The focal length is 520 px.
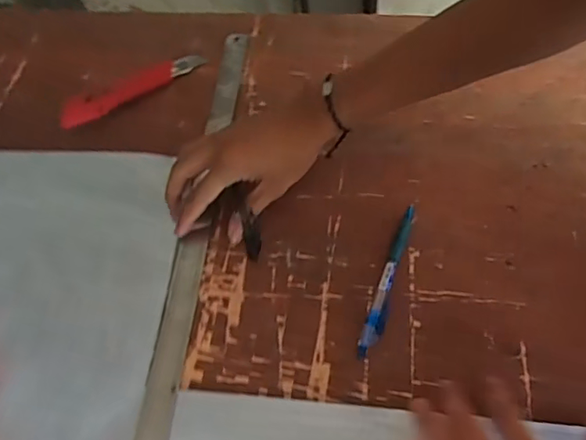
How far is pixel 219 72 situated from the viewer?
565 millimetres

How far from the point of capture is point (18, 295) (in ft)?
1.474

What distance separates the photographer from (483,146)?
19.79 inches

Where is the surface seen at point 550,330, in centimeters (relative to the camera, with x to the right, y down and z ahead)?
(20.1, 8.6, 40.7)

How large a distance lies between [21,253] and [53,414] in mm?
152

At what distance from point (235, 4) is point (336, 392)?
93.9 cm

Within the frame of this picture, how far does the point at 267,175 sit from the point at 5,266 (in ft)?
0.819

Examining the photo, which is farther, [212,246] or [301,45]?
[301,45]

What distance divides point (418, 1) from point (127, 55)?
46.1 cm

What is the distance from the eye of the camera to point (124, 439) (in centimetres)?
38.0

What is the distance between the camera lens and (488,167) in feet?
1.610

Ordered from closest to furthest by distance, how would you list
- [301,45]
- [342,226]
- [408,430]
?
[408,430] → [342,226] → [301,45]

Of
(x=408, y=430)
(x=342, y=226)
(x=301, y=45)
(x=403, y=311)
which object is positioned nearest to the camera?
(x=408, y=430)

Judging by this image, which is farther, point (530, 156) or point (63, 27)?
point (63, 27)

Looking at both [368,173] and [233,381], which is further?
[368,173]

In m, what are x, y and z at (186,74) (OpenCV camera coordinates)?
(-0.117, -0.160, 0.574)

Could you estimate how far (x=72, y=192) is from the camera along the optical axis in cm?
49.5

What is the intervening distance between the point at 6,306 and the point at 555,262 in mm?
465

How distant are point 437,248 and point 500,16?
18.7 cm

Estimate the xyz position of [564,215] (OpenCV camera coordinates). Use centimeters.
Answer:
(23.6, -0.4, 45.4)

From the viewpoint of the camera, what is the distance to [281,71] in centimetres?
56.9

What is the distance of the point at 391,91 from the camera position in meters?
0.411

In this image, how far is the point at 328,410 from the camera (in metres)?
0.384
